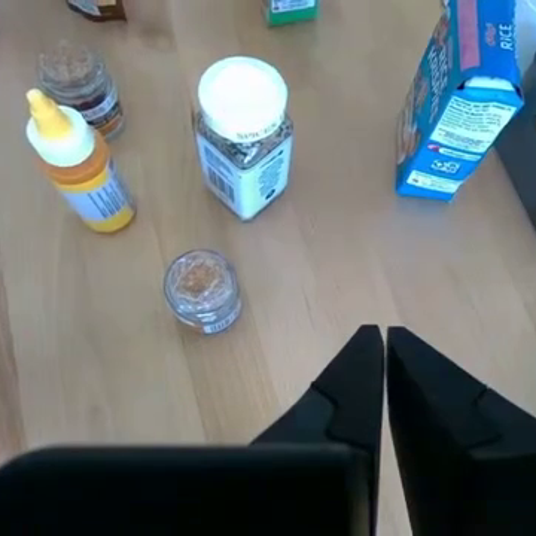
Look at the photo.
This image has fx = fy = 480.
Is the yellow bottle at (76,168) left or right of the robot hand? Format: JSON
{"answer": "left"}
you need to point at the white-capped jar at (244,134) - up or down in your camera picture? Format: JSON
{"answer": "up"}
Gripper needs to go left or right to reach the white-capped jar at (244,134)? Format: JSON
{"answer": "left"}
